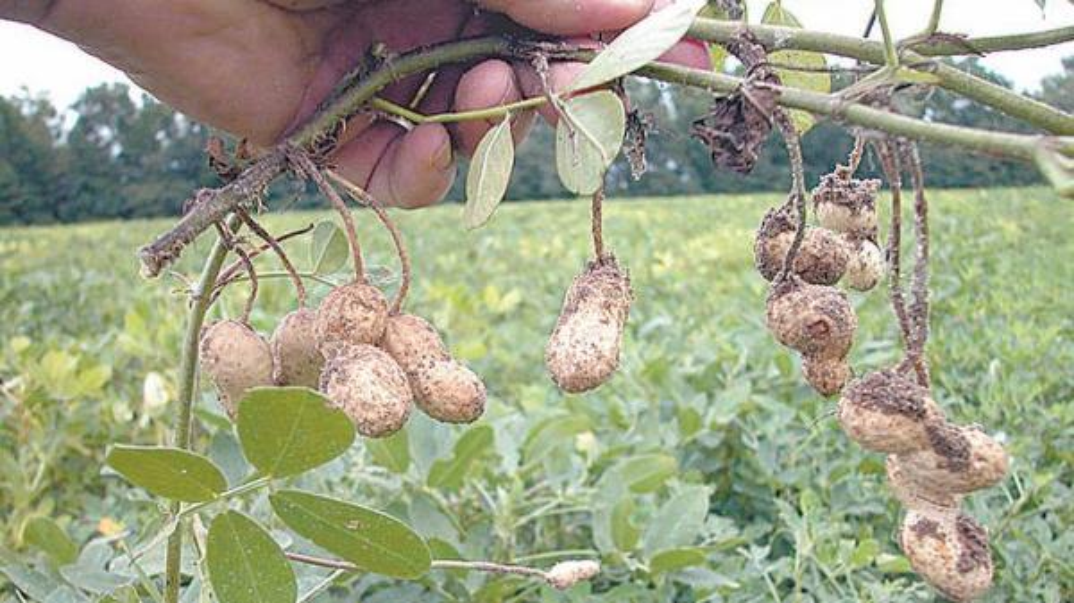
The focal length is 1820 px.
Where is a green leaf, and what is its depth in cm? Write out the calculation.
Position in the image: (355, 534)
Edge pixels: (269, 498), (428, 564)
Size in the image = sqrt((428 - 269)^2 + (564 - 498)^2) = 172 px
True size: about 4.5 cm
Depth = focal length * true size / size in the image = 1820 * 4.5 / 172 = 47.6 cm
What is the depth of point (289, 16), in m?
0.657
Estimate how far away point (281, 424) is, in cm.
44.1
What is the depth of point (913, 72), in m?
0.437
